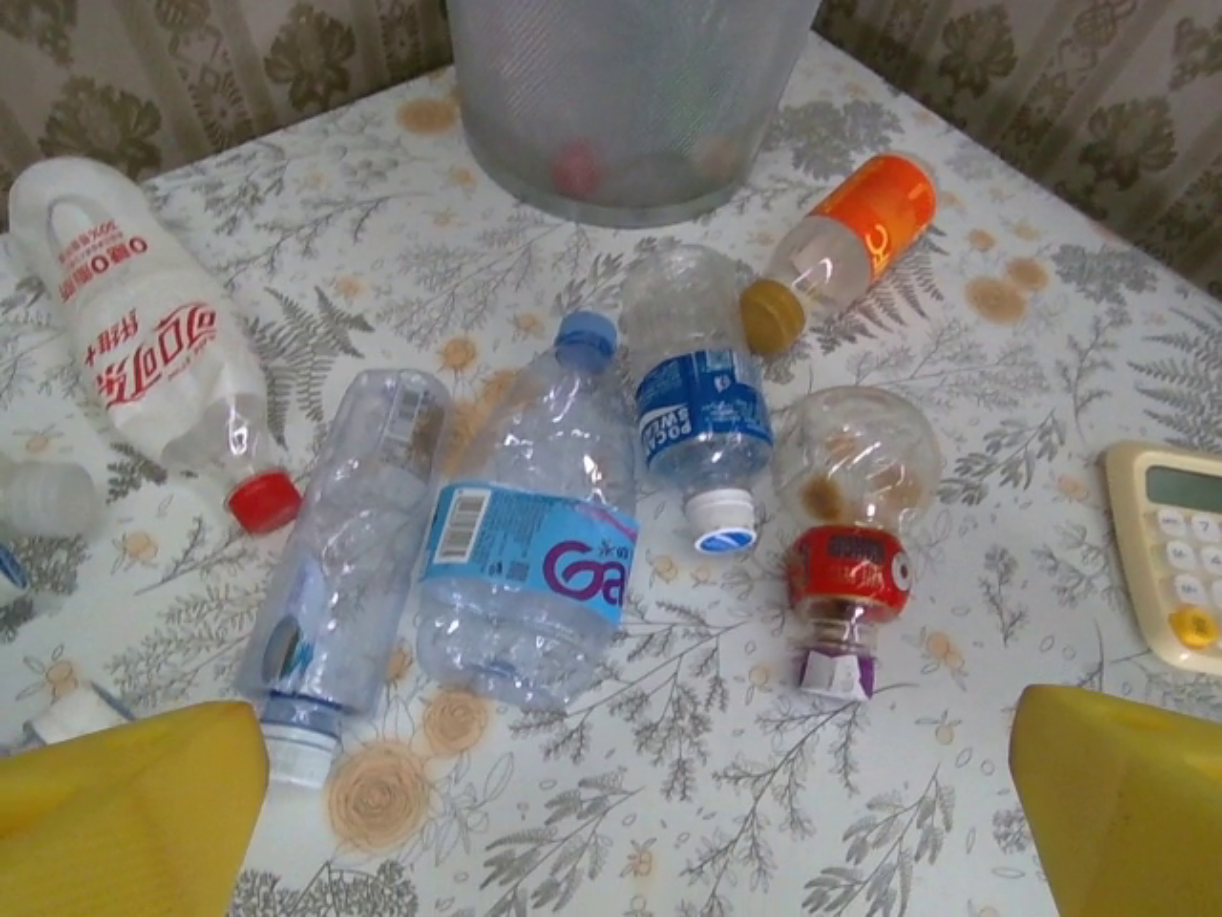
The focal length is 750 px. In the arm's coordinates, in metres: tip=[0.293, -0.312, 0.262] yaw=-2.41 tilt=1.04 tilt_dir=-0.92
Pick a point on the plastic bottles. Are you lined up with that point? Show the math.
Plastic bottles: at (526, 554)
Going straight down, the gripper lands at: (557, 876)
Offset right in the picture ≈ -0.020 m
Offset up in the picture ≈ 0.114 m
Picture right, in the arm's axes = (cos(yaw), sin(yaw)) = (cos(-2.41), sin(-2.41)) = (-0.744, -0.668)
Picture up, in the arm's axes = (-sin(yaw), cos(yaw)) = (0.668, -0.744)
Move = offset right × picture right + offset up × picture up = -0.020 × (-0.744, -0.668) + 0.114 × (0.668, -0.744) = (0.091, -0.071) m
Target = tip + move = (0.293, -0.312) + (0.091, -0.071) = (0.384, -0.383) m
Length of the move = √(0.091² + (-0.071)²) = 0.115 m
Lined up (within 0.02 m)? 0.115 ≥ 0.02, so no
